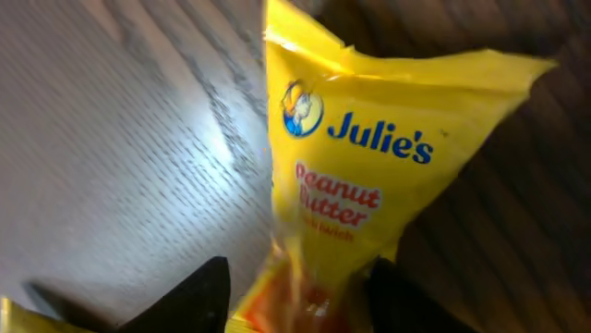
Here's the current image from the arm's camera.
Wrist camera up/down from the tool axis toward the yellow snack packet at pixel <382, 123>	up
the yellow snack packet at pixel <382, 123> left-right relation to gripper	right
